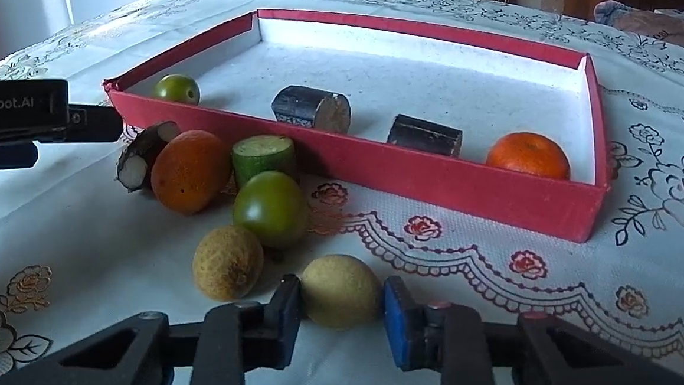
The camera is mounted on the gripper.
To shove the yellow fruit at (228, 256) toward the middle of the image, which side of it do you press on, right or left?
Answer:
left
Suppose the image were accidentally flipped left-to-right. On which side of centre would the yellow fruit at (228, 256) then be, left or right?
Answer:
right
